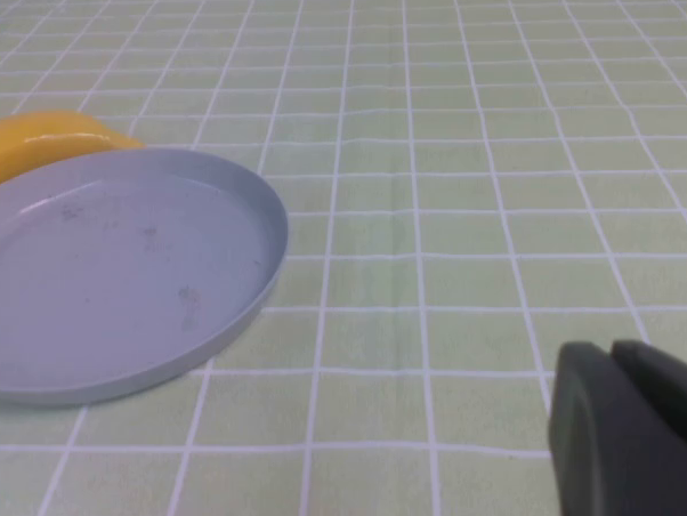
Which one is closer to the lens, the surface at (247, 284) or the surface at (47, 459), in this image?
The surface at (47, 459)
How far from the camera would you say the surface at (651, 26) is? Give it in centimetres.
Approximately 61.4 centimetres
Tell me the distance from the viewpoint to the surface at (42, 436). Give it in centimetres.
Approximately 27.9 centimetres
distance from camera to the surface at (452, 168)? Give it in centimetres.
Approximately 43.7 centimetres
Guess how far the surface at (388, 419) is from the lens. Give it in centimetres.
Approximately 28.5 centimetres
Work out how far the surface at (609, 502) is from the camera's viewpoint. Give it in centimetres.
Approximately 7.0 centimetres
Give an estimate of the distance between the surface at (609, 502) and the surface at (247, 284). Give it in centimetres.
Approximately 28.9 centimetres
